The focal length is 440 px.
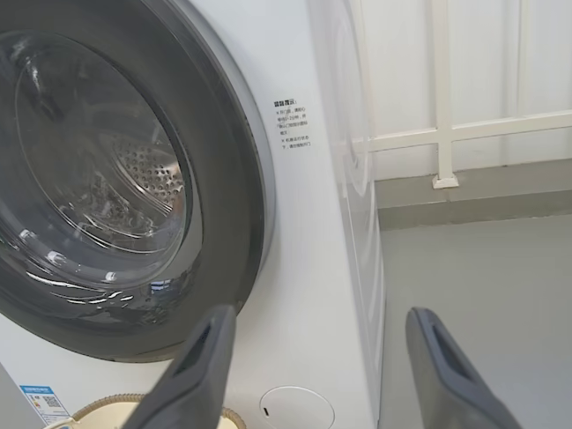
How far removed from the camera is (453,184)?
45.88 inches

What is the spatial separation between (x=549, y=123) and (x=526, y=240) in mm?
335

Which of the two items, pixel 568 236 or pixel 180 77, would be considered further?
pixel 568 236

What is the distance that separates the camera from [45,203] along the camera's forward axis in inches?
22.66

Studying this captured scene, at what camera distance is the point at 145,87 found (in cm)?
41.0

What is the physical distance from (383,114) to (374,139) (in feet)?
0.24

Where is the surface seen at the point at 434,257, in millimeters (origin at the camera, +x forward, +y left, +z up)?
(1044, -366, -107)

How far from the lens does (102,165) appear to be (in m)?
0.51

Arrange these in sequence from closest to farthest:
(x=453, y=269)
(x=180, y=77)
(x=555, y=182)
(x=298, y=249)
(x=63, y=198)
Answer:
(x=180, y=77)
(x=298, y=249)
(x=63, y=198)
(x=453, y=269)
(x=555, y=182)

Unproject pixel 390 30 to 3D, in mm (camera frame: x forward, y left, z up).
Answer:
(1101, -262, 460)

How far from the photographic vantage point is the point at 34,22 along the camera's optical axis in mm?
413

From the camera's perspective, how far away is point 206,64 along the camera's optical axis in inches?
14.43

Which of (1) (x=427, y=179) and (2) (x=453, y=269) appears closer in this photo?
(2) (x=453, y=269)

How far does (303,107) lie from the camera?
0.41 metres

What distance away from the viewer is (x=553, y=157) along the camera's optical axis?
4.000 ft

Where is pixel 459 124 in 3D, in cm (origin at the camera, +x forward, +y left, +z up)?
(115.9, -46.9, 24.2)

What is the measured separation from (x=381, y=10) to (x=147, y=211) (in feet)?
2.81

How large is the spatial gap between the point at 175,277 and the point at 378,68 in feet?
2.85

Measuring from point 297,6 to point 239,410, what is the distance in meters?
0.51

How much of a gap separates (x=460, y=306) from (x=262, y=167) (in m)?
0.61

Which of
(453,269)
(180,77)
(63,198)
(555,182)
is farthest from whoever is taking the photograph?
(555,182)

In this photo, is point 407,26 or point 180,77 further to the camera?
point 407,26

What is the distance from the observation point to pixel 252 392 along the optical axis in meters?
0.57
